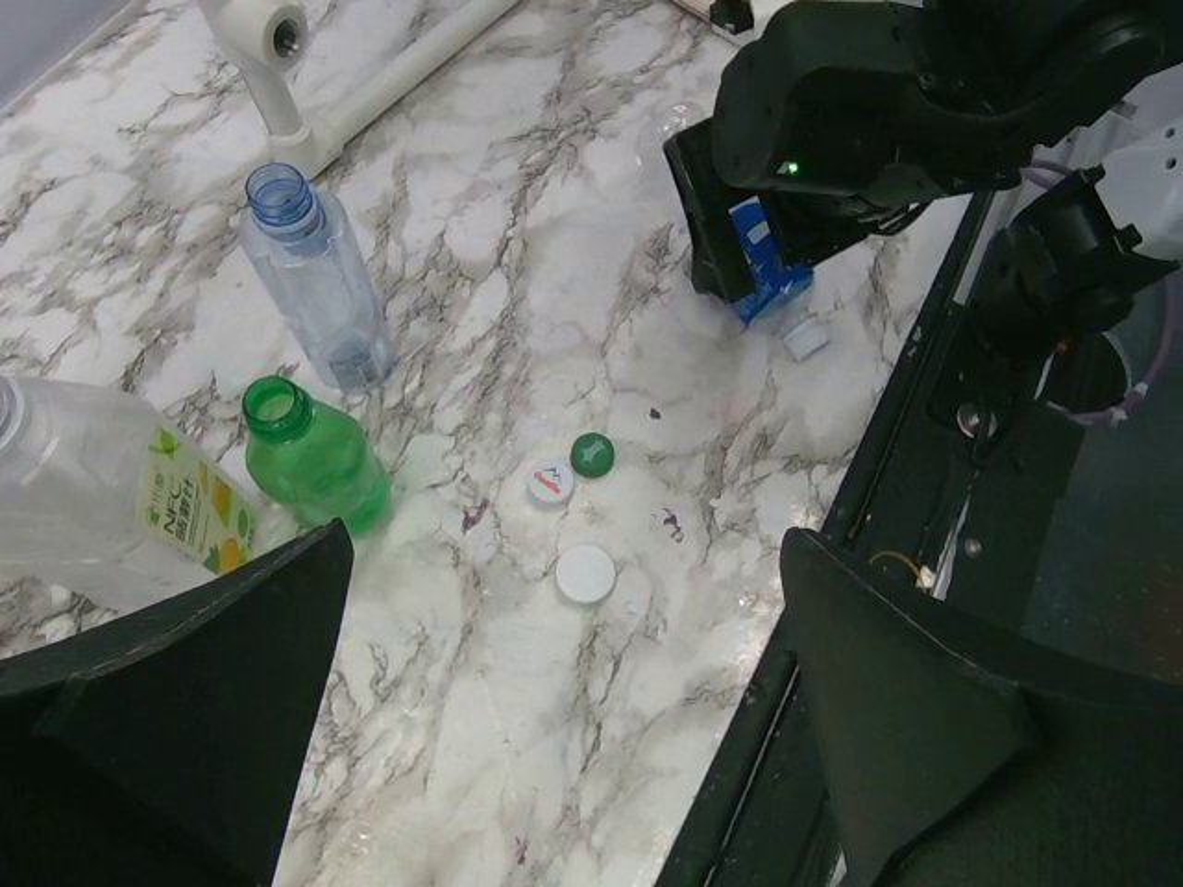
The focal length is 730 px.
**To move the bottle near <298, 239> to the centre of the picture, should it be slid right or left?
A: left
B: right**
B

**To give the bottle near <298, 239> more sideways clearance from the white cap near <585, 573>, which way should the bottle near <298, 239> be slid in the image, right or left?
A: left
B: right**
A

